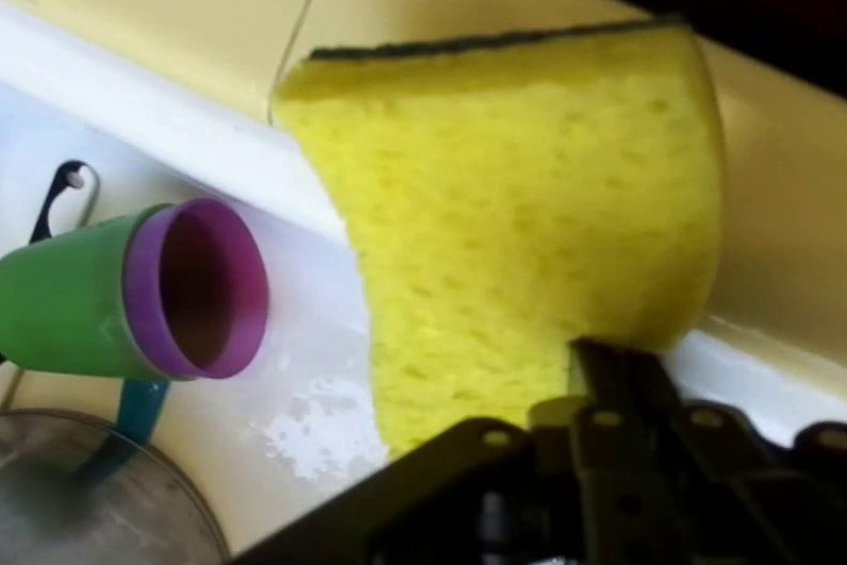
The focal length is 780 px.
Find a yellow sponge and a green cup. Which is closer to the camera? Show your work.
Yellow sponge: at (503, 219), depth ≈ 14.3 cm
Green cup: at (63, 295), depth ≈ 31.0 cm
Comparison: 14.3 < 31.0
Closer: yellow sponge
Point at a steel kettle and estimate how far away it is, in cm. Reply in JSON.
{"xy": [3, 561], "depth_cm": 30.4}
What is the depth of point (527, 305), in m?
0.154
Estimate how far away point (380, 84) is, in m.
0.134
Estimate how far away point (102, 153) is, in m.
0.368
